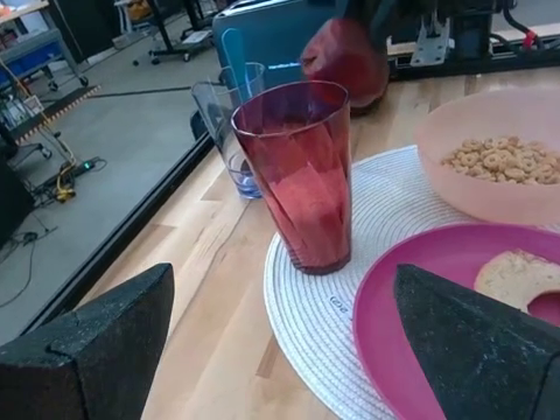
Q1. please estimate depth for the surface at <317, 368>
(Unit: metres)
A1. That's 0.291 metres.

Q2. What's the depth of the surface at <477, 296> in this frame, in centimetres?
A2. Close to 8.7 centimetres.

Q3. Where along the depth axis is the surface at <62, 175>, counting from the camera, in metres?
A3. The camera is 2.608 metres from the surface at <62, 175>.

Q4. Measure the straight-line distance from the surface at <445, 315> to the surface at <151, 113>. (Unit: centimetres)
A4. About 345.5 centimetres apart.

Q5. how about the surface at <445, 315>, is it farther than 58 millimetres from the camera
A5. Yes.

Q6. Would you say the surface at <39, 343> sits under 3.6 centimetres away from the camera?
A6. No.

